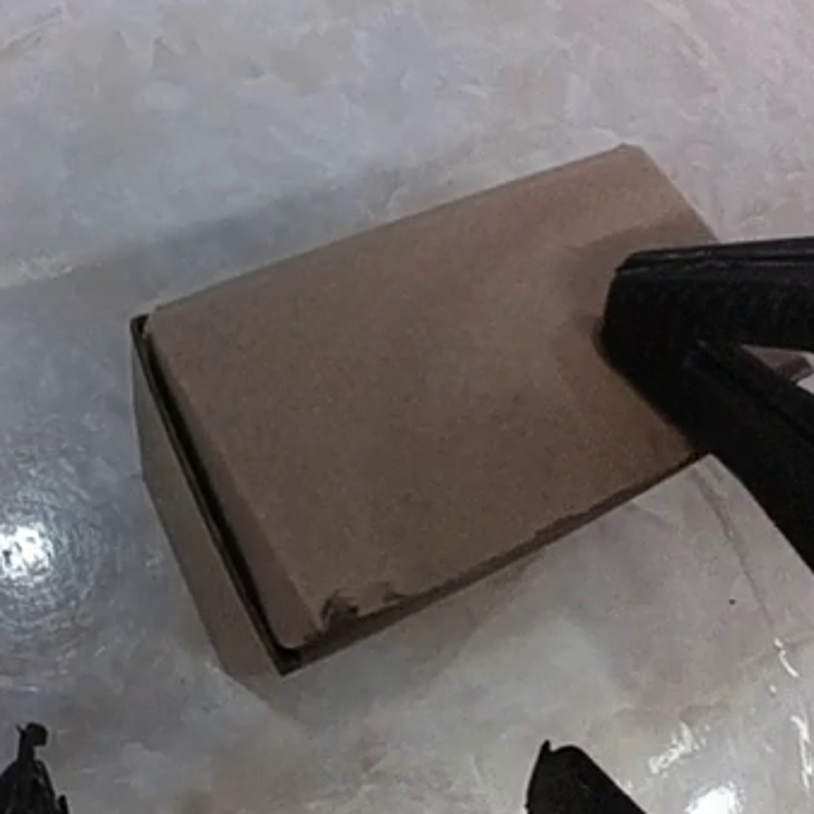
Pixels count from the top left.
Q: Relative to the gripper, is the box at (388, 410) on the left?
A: No.
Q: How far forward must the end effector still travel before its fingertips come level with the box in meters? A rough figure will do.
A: 0.05 meters.
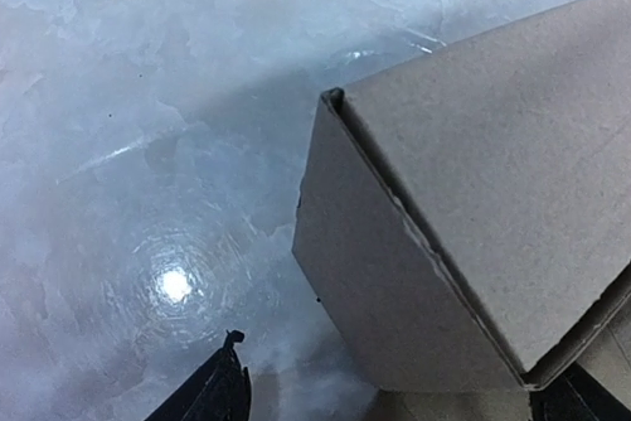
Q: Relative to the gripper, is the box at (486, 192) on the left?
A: No.
